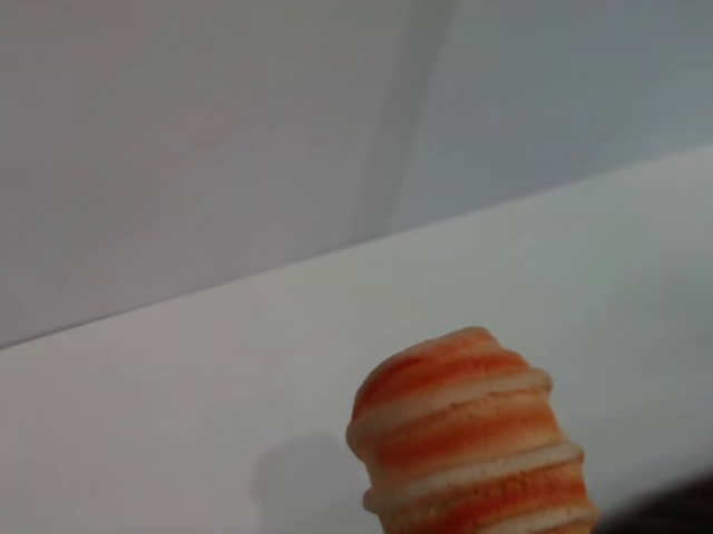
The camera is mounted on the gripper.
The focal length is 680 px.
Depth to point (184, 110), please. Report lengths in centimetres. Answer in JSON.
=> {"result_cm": 31}
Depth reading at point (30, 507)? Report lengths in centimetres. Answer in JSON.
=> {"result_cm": 33}
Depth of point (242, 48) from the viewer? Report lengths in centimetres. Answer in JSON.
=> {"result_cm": 29}
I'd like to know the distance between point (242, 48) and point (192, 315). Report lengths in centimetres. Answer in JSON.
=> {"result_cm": 17}
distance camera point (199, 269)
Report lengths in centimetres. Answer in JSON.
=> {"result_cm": 40}
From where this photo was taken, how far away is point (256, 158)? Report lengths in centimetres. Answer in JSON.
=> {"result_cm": 34}
